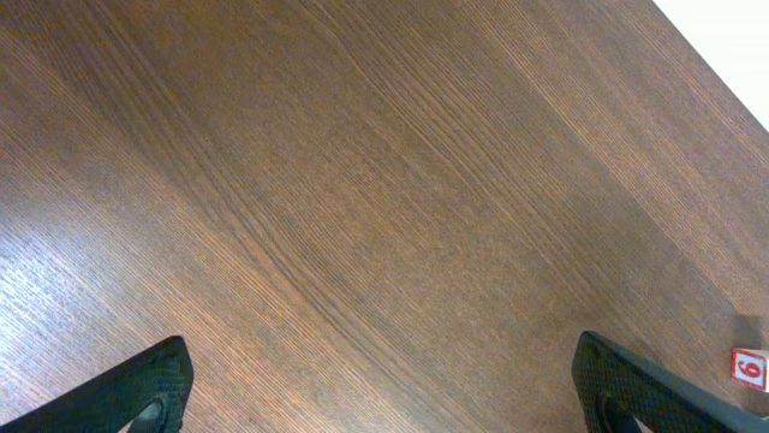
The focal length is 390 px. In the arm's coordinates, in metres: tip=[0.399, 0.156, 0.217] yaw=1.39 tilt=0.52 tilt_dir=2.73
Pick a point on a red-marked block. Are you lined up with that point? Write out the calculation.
Red-marked block: at (749, 360)
Going straight down, the gripper lands at: (348, 272)
Offset right in the picture ≈ 0.359 m
Offset up in the picture ≈ -0.079 m
Picture right, in the arm's axes = (cos(yaw), sin(yaw)) = (cos(1.39), sin(1.39)) = (0.180, 0.984)
Picture up, in the arm's axes = (-sin(yaw), cos(yaw)) = (-0.984, 0.180)
Move = offset right × picture right + offset up × picture up = 0.359 × (0.180, 0.984) + (-0.079) × (-0.984, 0.180) = (0.142, 0.339) m
New position = tip + move = (0.399, 0.156) + (0.142, 0.339) = (0.541, 0.495) m
Distance to move = √(0.142² + 0.339²) = 0.368 m
Lined up (within 0.02 m)? 0.368 ≥ 0.02, so no
